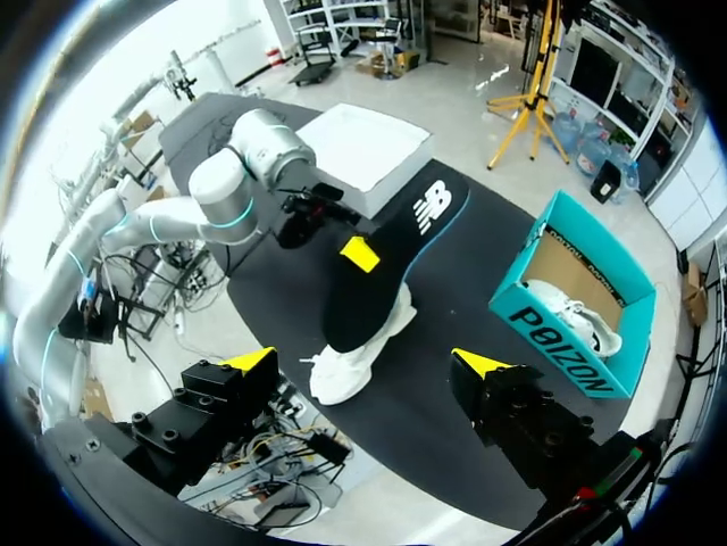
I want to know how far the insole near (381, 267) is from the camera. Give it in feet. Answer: 0.9 ft.
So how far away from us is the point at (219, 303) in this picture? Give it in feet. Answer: 4.9 ft.
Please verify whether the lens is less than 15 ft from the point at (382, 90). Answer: Yes.
